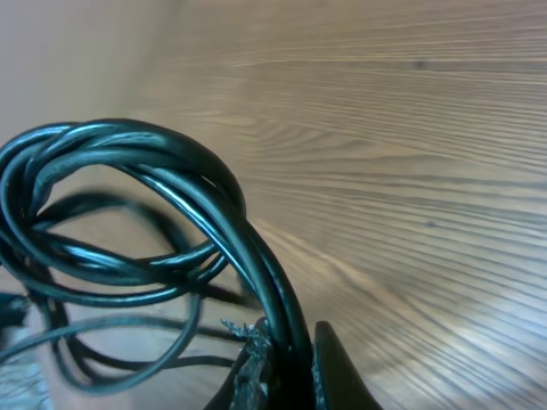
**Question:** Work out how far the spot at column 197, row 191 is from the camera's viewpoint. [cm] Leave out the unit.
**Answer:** 9.8

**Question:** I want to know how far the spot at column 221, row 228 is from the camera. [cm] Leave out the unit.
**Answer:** 9.2

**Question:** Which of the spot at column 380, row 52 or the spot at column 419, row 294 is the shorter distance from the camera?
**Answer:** spot at column 419, row 294

